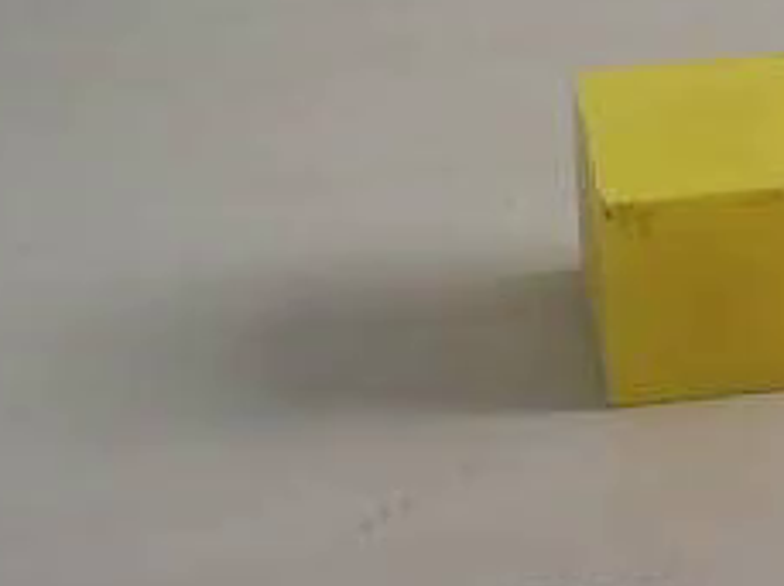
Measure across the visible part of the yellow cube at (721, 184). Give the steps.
True span: about 8.0 cm
Endpoints: (711, 64), (739, 391)
Apparent span = sqrt((739 - 711)^2 + (391 - 64)^2) = 328 px
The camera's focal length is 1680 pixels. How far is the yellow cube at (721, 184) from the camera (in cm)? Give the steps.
Distance from the camera = focal length * true span / apparent span = 1680 * 8.0 / 328 = 41.0 cm
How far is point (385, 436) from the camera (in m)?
0.399
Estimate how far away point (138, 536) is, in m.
0.377
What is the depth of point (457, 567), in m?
0.364
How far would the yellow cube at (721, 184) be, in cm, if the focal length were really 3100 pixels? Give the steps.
Distance from the camera = focal length * true span / apparent span = 3100 * 8.0 / 328 = 75.6 cm
